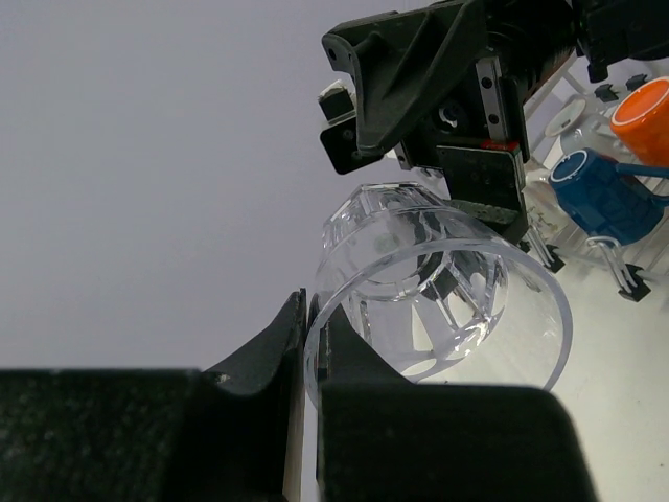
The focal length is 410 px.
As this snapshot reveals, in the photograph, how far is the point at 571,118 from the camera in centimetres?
59.2

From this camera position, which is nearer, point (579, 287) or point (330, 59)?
point (330, 59)

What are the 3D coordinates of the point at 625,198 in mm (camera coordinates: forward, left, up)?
(458, -331, 63)

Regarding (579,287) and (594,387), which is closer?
(594,387)

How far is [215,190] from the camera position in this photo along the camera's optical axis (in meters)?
0.658

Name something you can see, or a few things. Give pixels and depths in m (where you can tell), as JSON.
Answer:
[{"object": "blue mug", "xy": [606, 192], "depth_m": 0.458}, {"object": "orange mug", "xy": [646, 115], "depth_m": 0.465}, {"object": "clear glass tumbler", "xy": [439, 292]}]

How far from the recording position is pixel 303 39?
2.334ft

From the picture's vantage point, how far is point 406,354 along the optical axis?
0.589ft

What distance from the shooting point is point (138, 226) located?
618 mm

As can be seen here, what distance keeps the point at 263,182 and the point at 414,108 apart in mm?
545

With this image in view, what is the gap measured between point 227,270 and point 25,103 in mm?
363

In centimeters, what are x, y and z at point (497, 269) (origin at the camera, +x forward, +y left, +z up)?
(15.4, -6.2, -0.6)

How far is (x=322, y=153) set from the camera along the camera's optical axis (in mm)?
715

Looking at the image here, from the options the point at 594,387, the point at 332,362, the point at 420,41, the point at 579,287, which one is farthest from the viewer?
the point at 579,287

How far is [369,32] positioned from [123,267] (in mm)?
536

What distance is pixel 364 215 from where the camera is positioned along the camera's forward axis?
0.153 m

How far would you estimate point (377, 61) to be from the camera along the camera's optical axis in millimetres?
205

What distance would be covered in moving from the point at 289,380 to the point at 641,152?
593 millimetres
